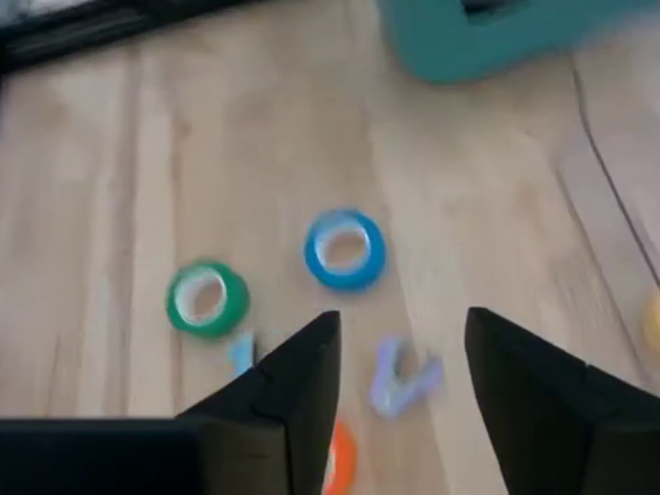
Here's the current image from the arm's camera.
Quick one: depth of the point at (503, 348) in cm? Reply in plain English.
Approximately 8.1 centimeters.

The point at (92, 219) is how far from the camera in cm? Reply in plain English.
Depth: 45.2 centimeters.

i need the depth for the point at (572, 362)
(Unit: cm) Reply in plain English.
7.2 centimeters or so.

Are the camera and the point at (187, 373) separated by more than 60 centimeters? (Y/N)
N

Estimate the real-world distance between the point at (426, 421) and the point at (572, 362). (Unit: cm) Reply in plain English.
It's about 25.7 centimeters.

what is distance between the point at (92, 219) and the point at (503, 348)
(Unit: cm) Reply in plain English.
~45.8 centimeters

